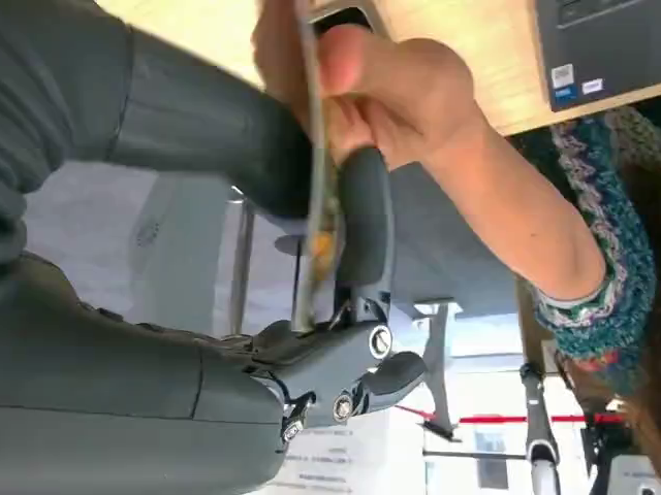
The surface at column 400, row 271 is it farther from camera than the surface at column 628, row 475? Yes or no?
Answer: Yes.
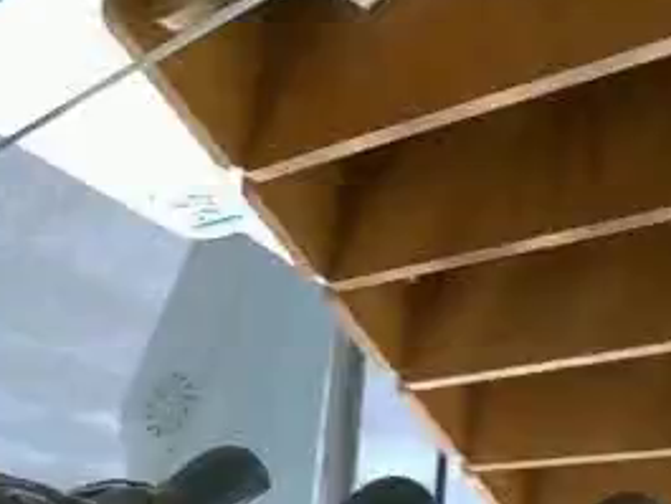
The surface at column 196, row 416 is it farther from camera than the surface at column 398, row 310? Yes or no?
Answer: Yes.
